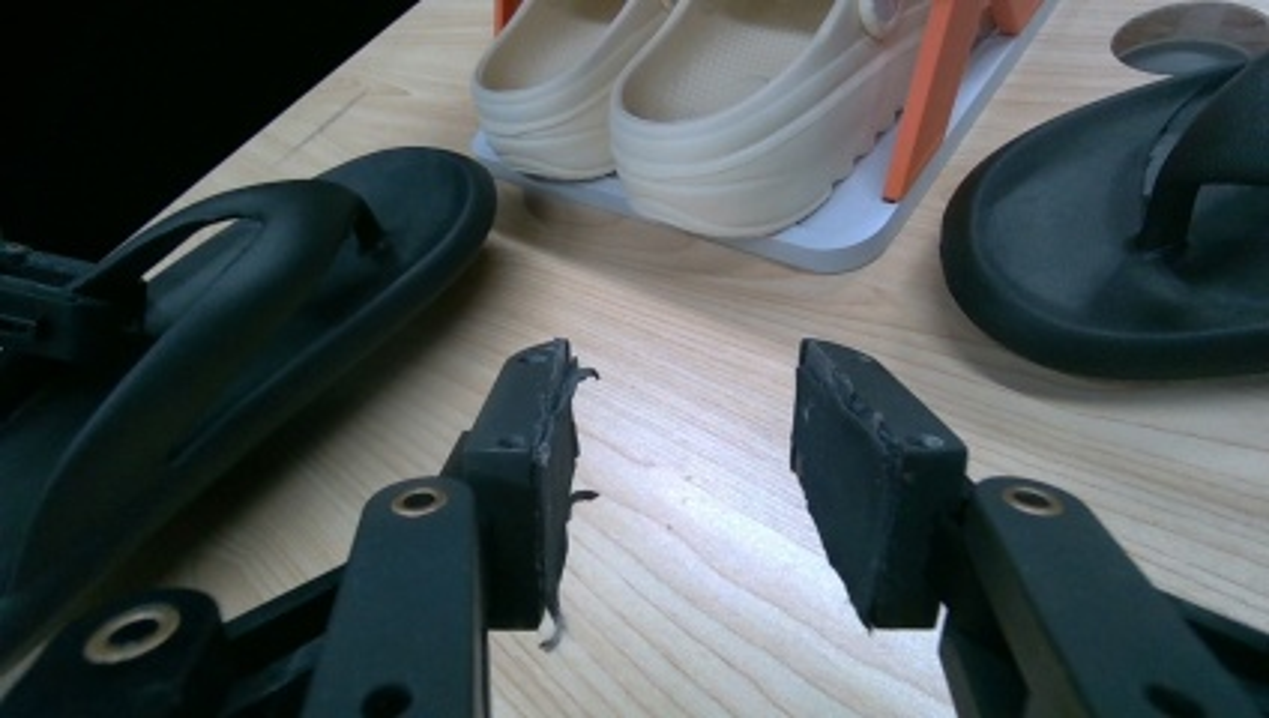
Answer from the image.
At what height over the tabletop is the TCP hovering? The tips are 9.8 cm up.
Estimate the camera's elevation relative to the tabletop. The camera is at 18.9 cm.
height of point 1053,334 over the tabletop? Its height is 2.0 cm.
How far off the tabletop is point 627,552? Its height is 0.0 cm.
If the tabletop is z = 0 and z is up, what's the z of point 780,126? It's 5.4 cm up.
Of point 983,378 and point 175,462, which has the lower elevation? Point 983,378 is lower.
